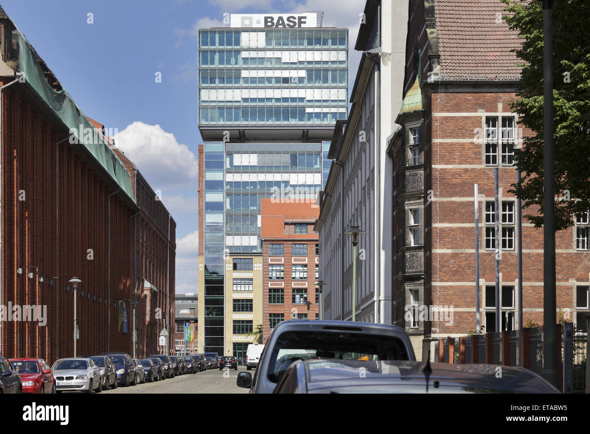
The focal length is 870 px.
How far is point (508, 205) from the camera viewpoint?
3606 cm

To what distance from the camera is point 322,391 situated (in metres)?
3.92

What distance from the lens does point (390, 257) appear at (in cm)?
4584

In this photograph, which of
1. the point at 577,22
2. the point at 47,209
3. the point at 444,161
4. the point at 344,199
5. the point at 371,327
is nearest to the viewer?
the point at 371,327

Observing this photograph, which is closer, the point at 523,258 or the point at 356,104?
the point at 523,258

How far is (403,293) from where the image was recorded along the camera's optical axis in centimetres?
3853

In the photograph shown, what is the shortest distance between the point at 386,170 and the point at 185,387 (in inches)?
611

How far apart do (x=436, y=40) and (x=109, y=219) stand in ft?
149

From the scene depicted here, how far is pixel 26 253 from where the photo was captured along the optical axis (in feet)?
155

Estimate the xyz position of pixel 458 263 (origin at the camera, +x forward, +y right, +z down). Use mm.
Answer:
(35219, 6594, 1880)

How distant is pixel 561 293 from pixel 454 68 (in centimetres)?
1014

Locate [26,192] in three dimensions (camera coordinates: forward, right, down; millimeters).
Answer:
(47281, -14566, -1317)

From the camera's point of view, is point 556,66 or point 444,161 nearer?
point 556,66

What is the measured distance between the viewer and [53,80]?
52.8 metres

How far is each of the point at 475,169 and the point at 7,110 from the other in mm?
23958

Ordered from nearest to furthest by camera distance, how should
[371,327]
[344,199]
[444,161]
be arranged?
[371,327], [444,161], [344,199]

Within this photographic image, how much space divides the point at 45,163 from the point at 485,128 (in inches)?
1109

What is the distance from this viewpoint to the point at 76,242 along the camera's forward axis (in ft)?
201

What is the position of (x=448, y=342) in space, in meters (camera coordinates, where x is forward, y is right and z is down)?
(31.61, 5.56, 4.55)

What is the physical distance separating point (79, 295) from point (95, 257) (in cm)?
704

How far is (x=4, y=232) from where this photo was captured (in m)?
44.2

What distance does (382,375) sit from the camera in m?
4.16

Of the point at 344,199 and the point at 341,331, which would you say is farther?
the point at 344,199
